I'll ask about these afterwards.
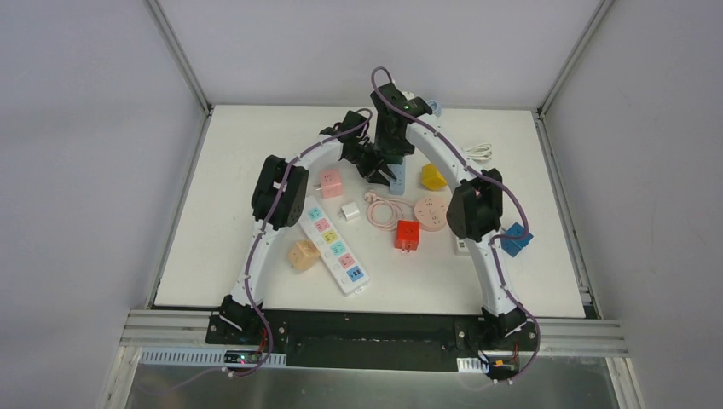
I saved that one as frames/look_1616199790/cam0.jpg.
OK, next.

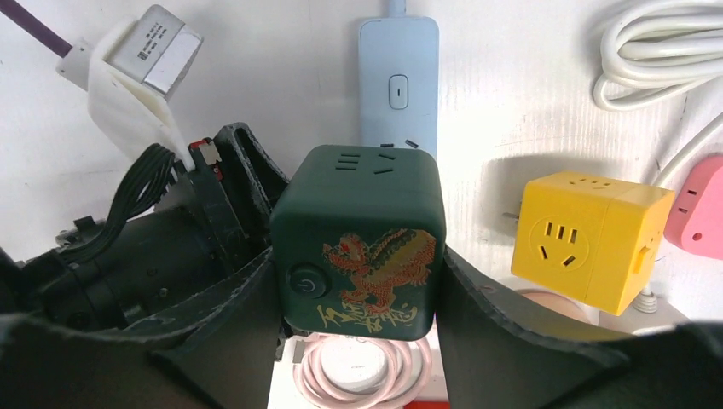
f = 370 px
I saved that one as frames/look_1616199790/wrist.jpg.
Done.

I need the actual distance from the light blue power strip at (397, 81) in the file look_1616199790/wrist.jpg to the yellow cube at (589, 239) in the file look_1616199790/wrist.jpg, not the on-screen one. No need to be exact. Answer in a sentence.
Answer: The straight-line distance between the light blue power strip at (397, 81) in the file look_1616199790/wrist.jpg and the yellow cube at (589, 239) in the file look_1616199790/wrist.jpg is 129mm.
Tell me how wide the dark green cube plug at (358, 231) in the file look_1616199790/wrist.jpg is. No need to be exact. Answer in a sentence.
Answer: The physical width of the dark green cube plug at (358, 231) in the file look_1616199790/wrist.jpg comes out to 53mm.
